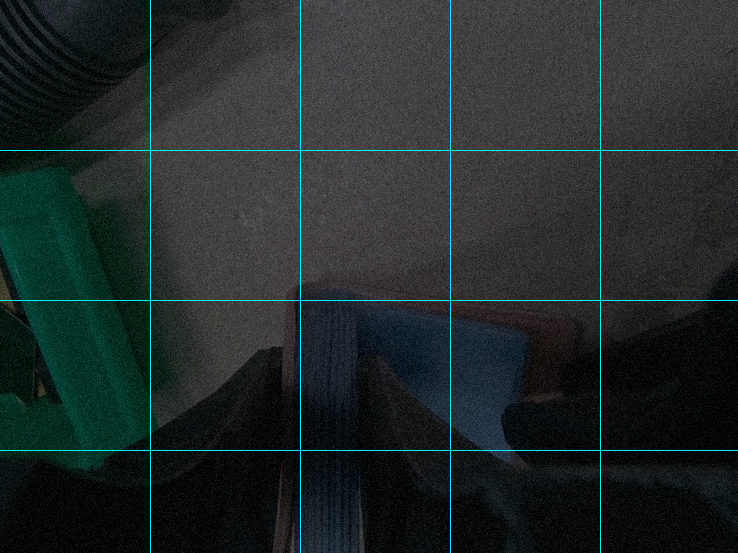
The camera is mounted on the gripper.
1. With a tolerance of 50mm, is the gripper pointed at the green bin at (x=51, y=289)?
no
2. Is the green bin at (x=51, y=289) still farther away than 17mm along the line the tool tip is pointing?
yes
